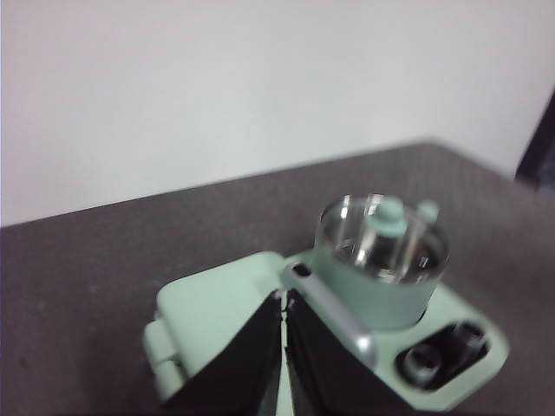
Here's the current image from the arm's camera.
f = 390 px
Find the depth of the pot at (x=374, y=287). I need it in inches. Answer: 16.5 in
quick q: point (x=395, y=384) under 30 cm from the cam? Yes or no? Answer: no
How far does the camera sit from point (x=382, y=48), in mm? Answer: 880 mm
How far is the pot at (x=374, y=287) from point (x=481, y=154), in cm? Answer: 117.4 cm
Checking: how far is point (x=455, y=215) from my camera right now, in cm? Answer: 81.2 cm
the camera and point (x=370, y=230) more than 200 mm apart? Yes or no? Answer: yes
